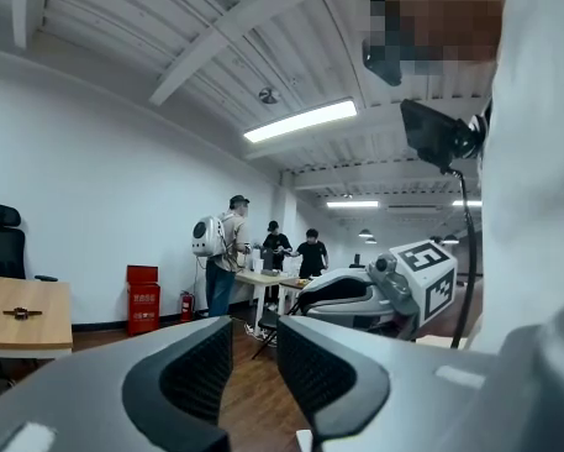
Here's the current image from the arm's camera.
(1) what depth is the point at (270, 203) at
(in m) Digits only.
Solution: 2.84
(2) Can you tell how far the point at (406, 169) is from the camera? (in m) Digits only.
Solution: 2.37
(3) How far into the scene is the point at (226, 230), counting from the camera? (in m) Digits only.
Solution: 1.54
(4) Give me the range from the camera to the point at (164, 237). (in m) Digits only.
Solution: 1.56
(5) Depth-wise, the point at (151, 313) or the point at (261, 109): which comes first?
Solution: point at (151, 313)
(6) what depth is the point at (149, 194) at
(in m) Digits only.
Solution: 1.42
